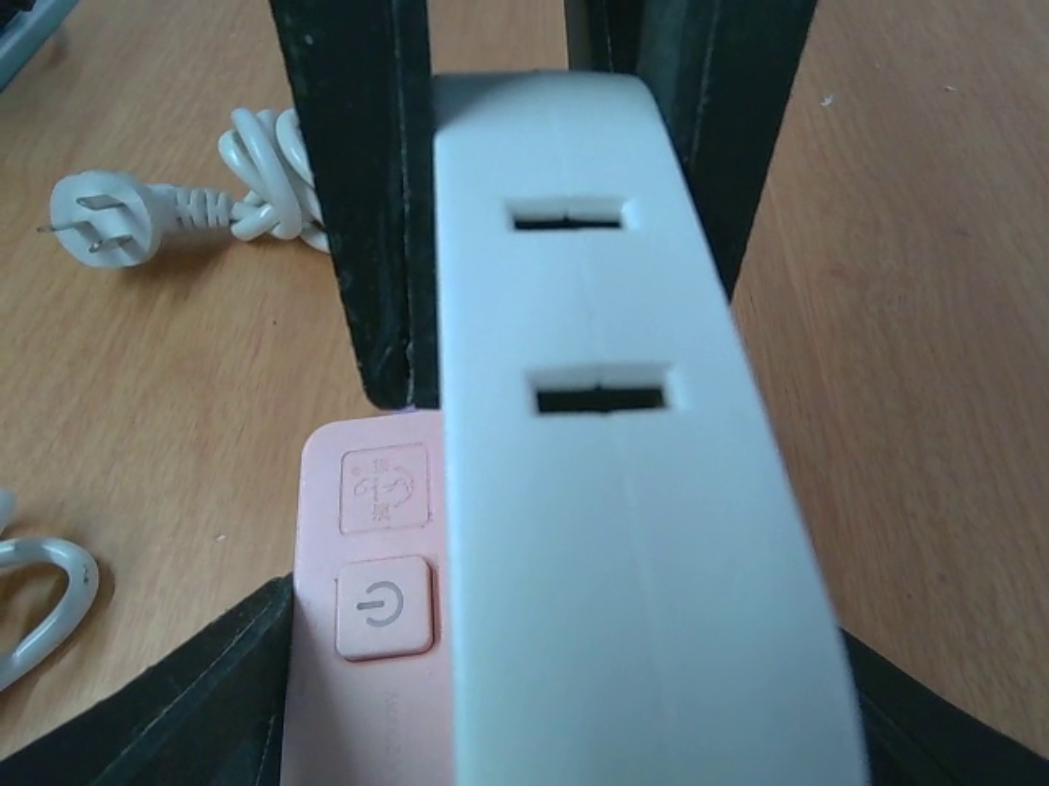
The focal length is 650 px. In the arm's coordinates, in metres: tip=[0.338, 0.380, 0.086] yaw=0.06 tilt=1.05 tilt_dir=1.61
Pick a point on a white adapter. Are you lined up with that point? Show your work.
White adapter: at (646, 637)
Where the gripper would land, going straight down: (523, 616)
Gap right in the picture ~ 0.003 m
Gap up in the picture ~ -0.019 m
Picture right, in the arm's axes = (cos(yaw), sin(yaw)) = (cos(0.06), sin(0.06)) = (0.998, 0.060)
Picture up, in the arm's axes = (-sin(yaw), cos(yaw)) = (-0.060, 0.998)
Move = gap right * picture right + gap up * picture up = 0.003 * (0.998, 0.060) + (-0.019) * (-0.060, 0.998) = (0.004, -0.019) m
Target = tip + move = (0.338, 0.380) + (0.004, -0.019) = (0.342, 0.361) m
Distance to move = sqrt(0.004**2 + (-0.019)**2) = 0.019 m
Lined up (within 0.02 m)? 0.019 < 0.02, so yes
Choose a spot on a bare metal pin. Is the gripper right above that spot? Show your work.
Bare metal pin: at (118, 241)
Where the gripper would land, going straight down: (523, 616)
Gap right in the picture ~ -0.137 m
Gap up in the picture ~ 0.138 m
Picture right, in the arm's axes = (cos(yaw), sin(yaw)) = (cos(0.06), sin(0.06)) = (0.998, 0.060)
Picture up, in the arm's axes = (-sin(yaw), cos(yaw)) = (-0.060, 0.998)
Move = gap right * picture right + gap up * picture up = -0.137 * (0.998, 0.060) + 0.138 * (-0.060, 0.998) = (-0.145, 0.130) m
Target = tip + move = (0.338, 0.380) + (-0.145, 0.130) = (0.193, 0.510) m
Distance to move = sqrt((-0.145)**2 + 0.130**2) = 0.195 m
Lined up (within 0.02 m)? 0.195 >= 0.02, so no
